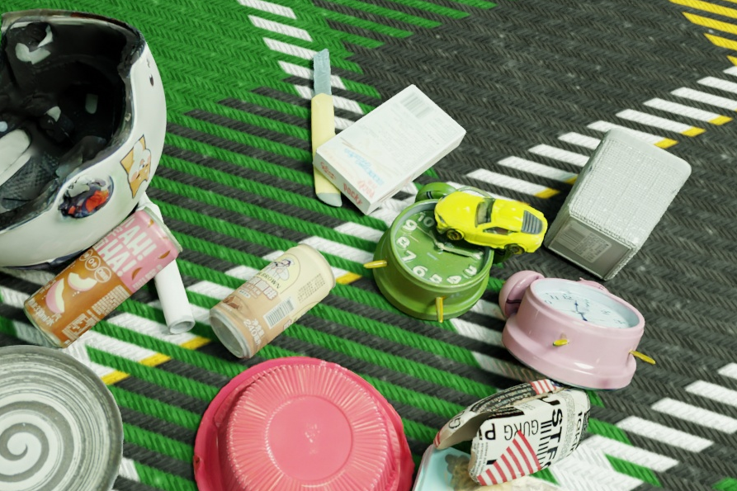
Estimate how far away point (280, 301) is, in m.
0.69
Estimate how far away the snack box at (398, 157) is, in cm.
81.9
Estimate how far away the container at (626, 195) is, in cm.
76.5
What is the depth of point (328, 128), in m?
0.83
